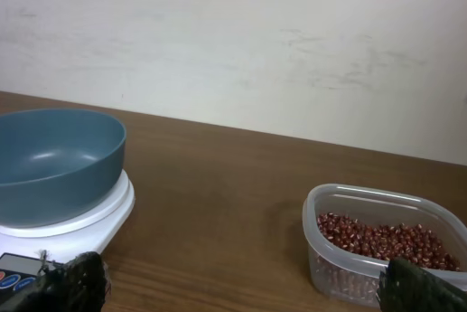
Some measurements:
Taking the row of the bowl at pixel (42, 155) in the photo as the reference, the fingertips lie below it.
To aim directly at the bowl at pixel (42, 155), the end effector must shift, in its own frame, down.
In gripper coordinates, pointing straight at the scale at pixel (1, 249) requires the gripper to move down.
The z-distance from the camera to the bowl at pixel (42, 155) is 36 cm.
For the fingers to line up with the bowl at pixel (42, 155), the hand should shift 25 cm to the left.
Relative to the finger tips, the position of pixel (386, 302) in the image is lower.
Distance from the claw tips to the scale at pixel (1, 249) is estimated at 29 cm.
